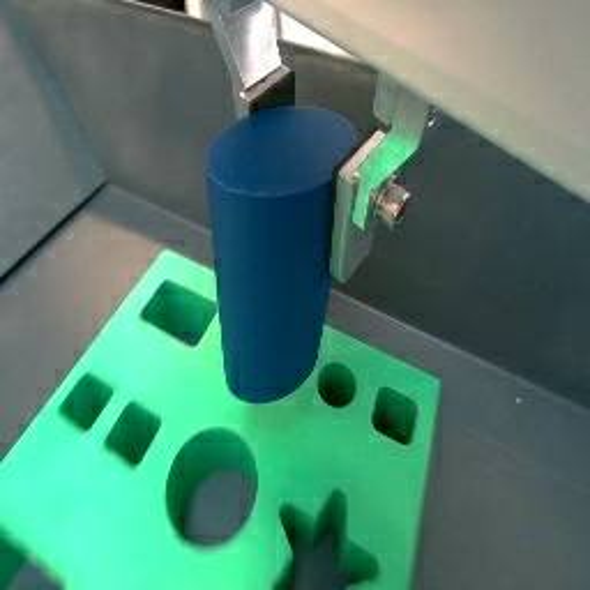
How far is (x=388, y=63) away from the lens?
7.6 cm

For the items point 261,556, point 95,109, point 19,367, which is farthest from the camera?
point 95,109

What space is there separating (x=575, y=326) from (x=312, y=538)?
9.03 inches

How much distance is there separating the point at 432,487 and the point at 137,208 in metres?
0.365

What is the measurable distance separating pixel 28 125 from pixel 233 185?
397 mm

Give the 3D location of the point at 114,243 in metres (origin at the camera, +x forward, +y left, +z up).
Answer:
(0.382, 0.186, 0.041)

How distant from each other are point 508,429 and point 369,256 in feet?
0.497

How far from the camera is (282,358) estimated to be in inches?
6.03

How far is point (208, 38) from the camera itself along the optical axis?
12.17 inches

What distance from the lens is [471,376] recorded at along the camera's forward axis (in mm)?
305

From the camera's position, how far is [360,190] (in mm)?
113

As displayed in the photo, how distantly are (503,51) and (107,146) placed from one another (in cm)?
44.1

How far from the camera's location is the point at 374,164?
0.353 ft

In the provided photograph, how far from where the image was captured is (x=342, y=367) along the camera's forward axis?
252 mm

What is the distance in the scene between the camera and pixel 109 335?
0.852 feet

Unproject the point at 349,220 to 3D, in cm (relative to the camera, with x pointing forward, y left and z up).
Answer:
(12.0, -2.0, 1.9)

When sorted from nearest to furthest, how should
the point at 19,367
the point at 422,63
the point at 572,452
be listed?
the point at 422,63, the point at 572,452, the point at 19,367

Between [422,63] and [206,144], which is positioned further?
[206,144]

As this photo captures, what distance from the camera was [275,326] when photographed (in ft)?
0.468

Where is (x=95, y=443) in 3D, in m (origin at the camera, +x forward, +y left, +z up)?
(0.218, 0.118, -0.068)

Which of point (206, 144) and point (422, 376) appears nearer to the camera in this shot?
point (422, 376)

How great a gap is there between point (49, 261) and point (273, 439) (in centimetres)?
29.2

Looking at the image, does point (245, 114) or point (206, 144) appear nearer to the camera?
point (245, 114)
